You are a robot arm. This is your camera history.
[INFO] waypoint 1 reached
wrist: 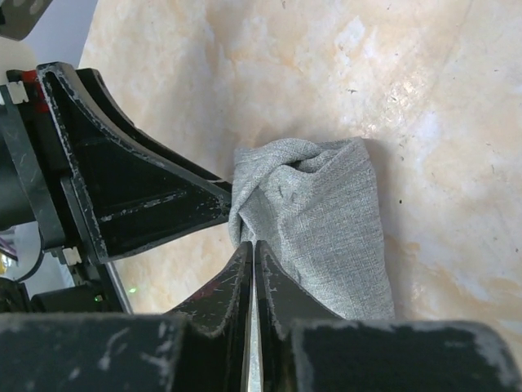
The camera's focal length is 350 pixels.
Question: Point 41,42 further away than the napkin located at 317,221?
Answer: yes

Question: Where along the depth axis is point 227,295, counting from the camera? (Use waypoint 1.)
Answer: 3.5 in

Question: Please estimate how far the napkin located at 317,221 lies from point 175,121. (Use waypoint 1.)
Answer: 6.9 in

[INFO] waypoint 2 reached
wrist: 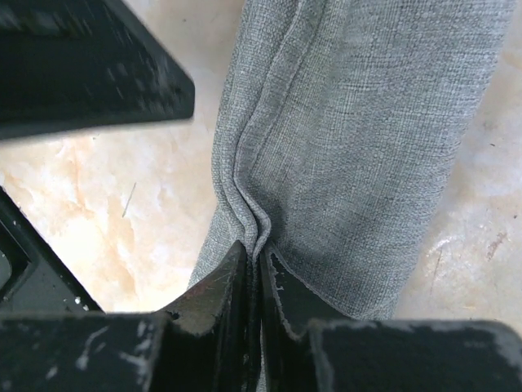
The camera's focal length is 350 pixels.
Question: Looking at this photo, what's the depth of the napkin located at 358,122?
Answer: 4.6 in

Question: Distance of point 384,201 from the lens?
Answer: 4.6 in

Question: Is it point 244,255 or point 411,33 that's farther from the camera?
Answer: point 244,255

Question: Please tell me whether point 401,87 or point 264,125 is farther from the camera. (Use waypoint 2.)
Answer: point 264,125

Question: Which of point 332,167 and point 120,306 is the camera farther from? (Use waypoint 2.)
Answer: point 120,306

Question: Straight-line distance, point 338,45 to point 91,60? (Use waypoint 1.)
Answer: 12.8 in

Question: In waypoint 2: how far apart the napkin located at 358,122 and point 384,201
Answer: 1.1 in

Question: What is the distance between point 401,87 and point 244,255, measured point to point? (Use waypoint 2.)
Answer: 3.1 in

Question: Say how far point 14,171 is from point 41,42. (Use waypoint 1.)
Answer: 14.1 in

